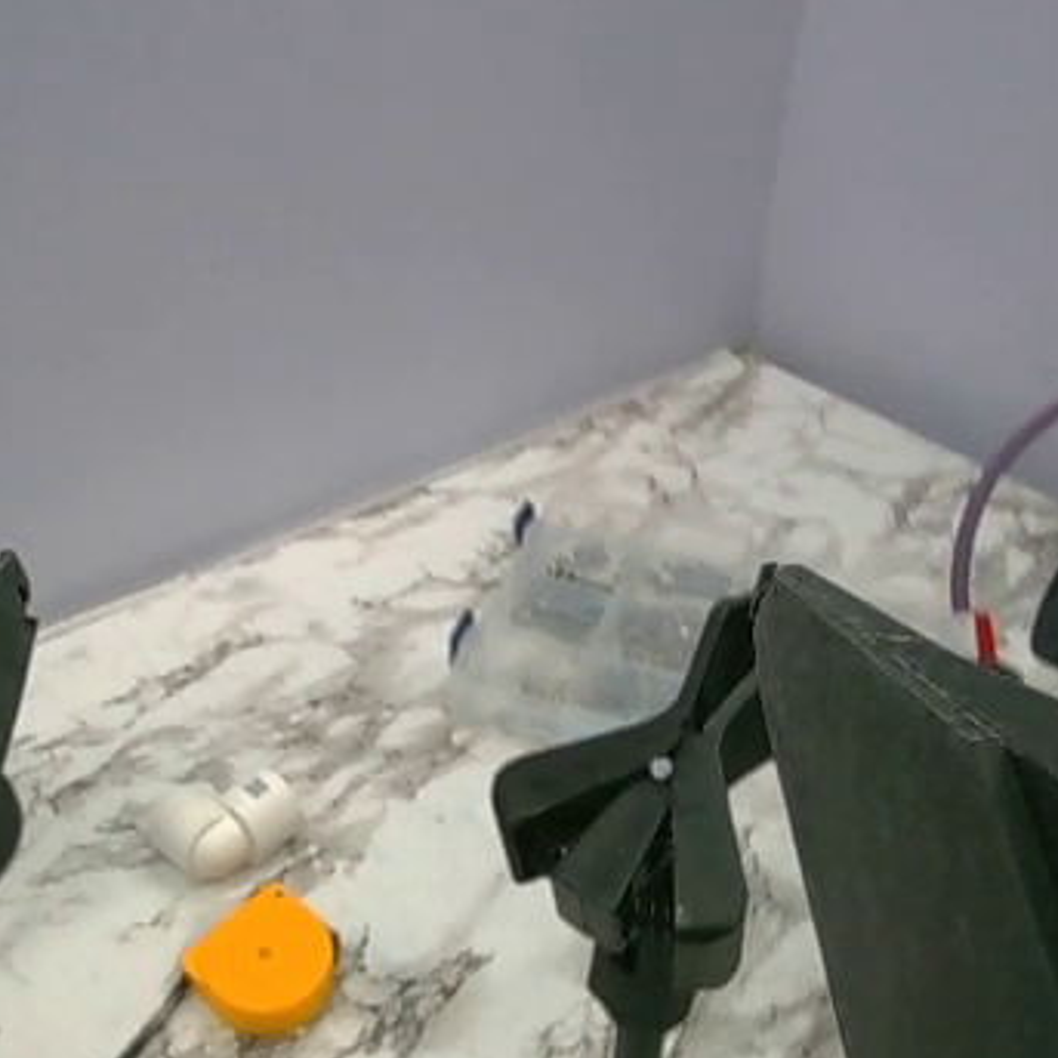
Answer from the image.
the orange disc near <263, 967> width estimate	5.7 cm
